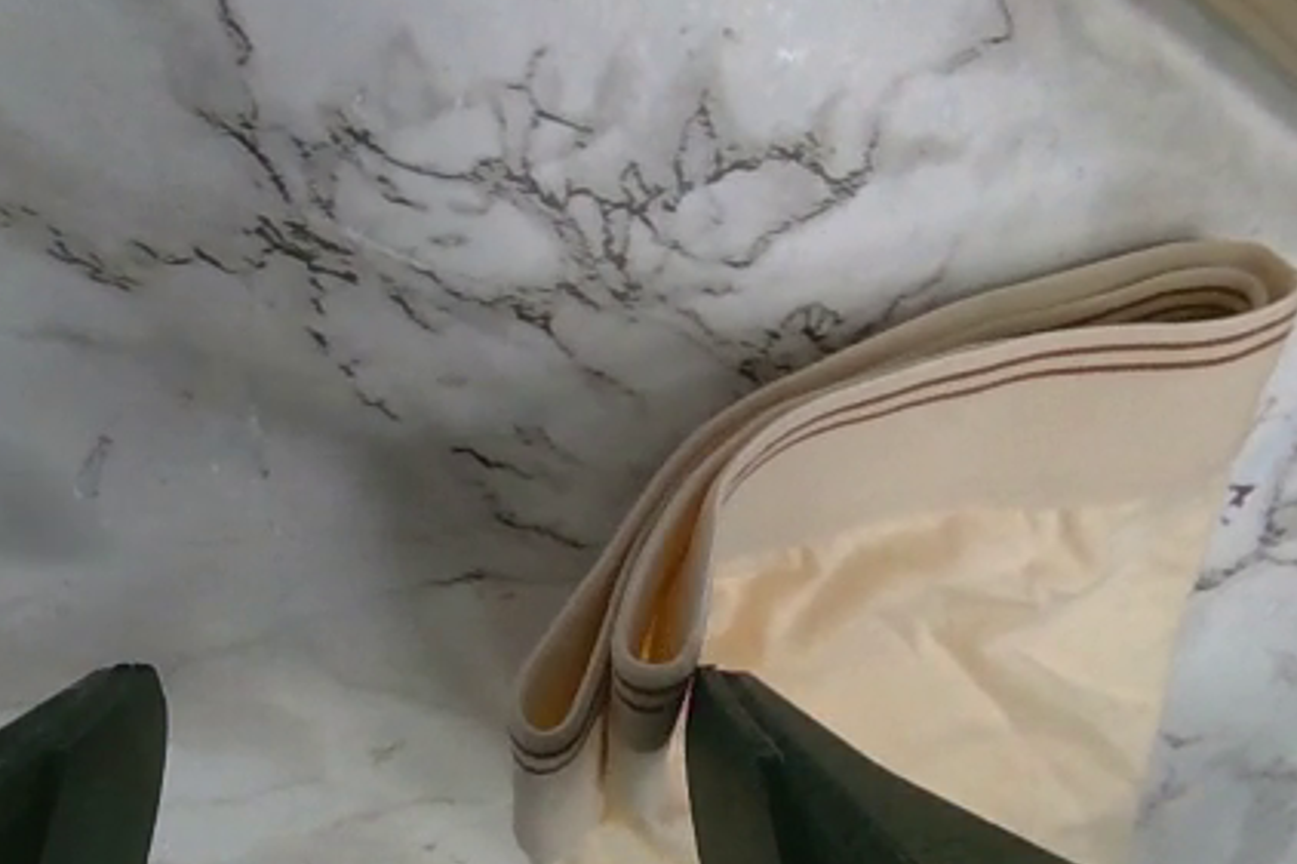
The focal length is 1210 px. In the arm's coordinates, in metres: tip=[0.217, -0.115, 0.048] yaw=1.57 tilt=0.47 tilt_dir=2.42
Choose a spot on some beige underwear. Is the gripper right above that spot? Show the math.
Beige underwear: at (942, 536)
Spot straight below the gripper: (351, 552)
Offset right in the image ~ 0.096 m
Offset up in the image ~ -0.007 m
Image right, in the arm's axes = (cos(yaw), sin(yaw)) = (cos(1.57), sin(1.57)) = (0.001, 1.000)
Image up, in the arm's axes = (-sin(yaw), cos(yaw)) = (-1.000, 0.001)
Move = offset right * image right + offset up * image up = 0.096 * (0.001, 1.000) + (-0.007) * (-1.000, 0.001) = (0.007, 0.096) m
Target = tip + move = (0.217, -0.115) + (0.007, 0.096) = (0.224, -0.019) m
Length of the move = sqrt(0.007**2 + 0.096**2) = 0.096 m
Lined up (within 0.02 m)? 0.096 >= 0.02, so no
